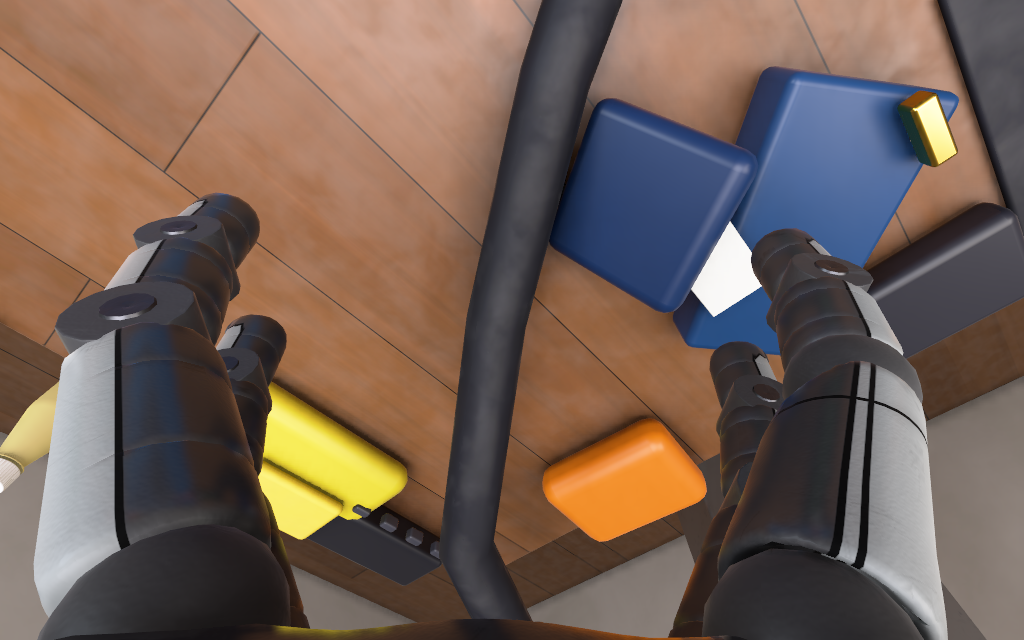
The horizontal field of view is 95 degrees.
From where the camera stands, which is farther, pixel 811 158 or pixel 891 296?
pixel 891 296

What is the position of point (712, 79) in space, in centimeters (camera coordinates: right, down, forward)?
(14.6, -17.5, 34.0)

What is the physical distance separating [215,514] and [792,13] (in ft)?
1.373

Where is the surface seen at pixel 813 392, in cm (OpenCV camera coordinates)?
(4.3, 1.0, 6.7)

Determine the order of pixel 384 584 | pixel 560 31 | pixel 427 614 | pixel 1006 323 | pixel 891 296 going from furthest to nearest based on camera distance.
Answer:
pixel 427 614, pixel 384 584, pixel 1006 323, pixel 891 296, pixel 560 31

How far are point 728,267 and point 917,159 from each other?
14.0cm

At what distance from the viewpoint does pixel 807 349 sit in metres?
0.081

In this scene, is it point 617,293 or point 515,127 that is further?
point 617,293

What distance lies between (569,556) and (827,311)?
2.216 m

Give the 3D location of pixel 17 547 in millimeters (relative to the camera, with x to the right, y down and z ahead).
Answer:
(-1530, 704, 1445)

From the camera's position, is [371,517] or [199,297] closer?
[199,297]

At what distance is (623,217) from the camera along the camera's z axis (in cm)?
33.2

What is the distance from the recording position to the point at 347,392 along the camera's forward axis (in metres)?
0.497

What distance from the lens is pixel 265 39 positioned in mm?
322

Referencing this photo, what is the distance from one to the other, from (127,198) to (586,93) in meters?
0.373

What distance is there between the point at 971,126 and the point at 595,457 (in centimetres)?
42.8

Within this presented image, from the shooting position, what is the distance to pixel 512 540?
2.132 ft

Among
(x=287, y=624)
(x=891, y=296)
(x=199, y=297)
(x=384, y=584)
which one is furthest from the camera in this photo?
(x=384, y=584)

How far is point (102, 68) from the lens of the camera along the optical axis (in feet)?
1.081

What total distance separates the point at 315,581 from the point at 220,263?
96.01 inches

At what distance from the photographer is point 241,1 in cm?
31.0

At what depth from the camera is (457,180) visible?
0.377 meters

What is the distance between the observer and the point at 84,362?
2.41 inches
